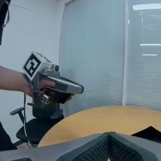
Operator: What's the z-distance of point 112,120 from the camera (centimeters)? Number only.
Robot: 55.4
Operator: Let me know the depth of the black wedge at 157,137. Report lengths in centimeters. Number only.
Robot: 27.4
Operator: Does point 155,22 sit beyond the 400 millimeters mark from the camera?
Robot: yes
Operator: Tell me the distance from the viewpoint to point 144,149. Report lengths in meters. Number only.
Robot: 0.044
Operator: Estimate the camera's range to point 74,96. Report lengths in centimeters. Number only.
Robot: 136.9
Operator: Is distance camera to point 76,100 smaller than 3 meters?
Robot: yes
